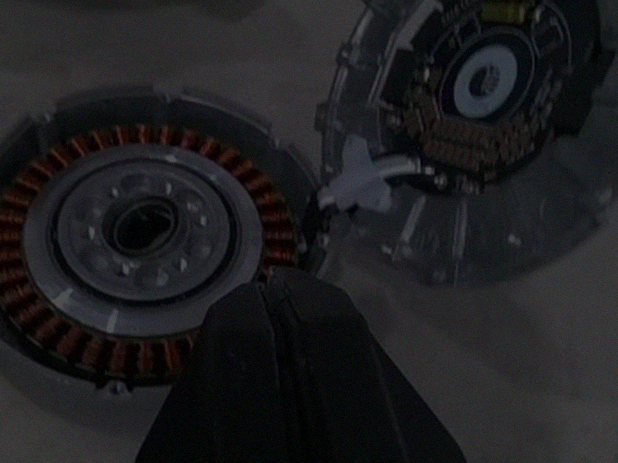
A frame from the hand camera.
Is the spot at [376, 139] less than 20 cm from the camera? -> yes
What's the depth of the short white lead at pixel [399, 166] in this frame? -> about 14.9 cm
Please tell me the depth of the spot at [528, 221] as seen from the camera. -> about 12.4 cm
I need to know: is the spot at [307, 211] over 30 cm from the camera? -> no
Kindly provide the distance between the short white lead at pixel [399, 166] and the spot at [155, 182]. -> about 5.5 cm
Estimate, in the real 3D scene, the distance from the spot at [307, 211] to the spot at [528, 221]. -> about 5.6 cm
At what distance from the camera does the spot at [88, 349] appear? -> about 13.6 cm
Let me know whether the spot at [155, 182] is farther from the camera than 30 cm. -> no
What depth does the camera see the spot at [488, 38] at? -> about 14.5 cm
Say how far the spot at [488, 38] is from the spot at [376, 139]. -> about 3.0 cm
